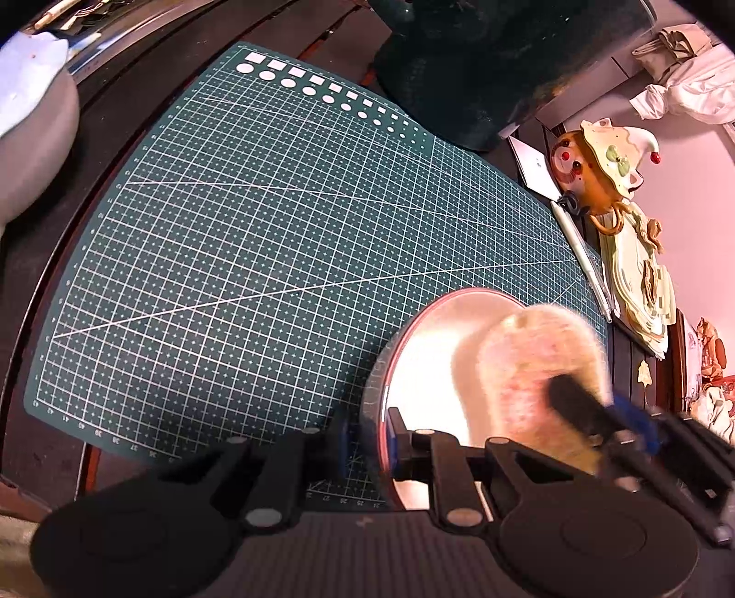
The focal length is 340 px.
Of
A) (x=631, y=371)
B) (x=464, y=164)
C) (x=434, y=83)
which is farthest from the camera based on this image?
(x=631, y=371)

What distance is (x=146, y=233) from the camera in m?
0.15

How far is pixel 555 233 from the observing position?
0.30 metres

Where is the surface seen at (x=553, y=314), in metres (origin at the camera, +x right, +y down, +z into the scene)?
(0.086, -0.010, 0.139)

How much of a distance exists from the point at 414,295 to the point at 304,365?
0.08 m

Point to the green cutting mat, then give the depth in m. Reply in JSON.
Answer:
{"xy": [276, 230], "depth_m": 0.178}

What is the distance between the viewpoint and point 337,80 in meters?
0.22

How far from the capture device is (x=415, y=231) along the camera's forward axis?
0.721 feet

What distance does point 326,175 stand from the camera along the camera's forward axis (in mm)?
198

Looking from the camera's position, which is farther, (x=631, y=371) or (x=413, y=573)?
(x=631, y=371)

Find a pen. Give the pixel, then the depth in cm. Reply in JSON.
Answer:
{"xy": [584, 258], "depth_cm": 30.3}

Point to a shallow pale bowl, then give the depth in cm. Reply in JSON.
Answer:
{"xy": [427, 354], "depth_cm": 14.7}

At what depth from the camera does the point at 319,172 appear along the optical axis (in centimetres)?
19.7

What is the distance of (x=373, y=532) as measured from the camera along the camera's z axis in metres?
0.06

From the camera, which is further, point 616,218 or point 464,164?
point 616,218

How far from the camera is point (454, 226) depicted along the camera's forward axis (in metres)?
0.24

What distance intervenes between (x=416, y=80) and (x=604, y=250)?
1.013 ft

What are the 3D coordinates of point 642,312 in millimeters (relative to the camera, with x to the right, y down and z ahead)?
(358, -31, 330)

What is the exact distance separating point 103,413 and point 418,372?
15.1cm

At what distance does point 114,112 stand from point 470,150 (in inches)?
11.52

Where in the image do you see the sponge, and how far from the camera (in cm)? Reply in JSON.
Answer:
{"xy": [528, 359], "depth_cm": 14.8}
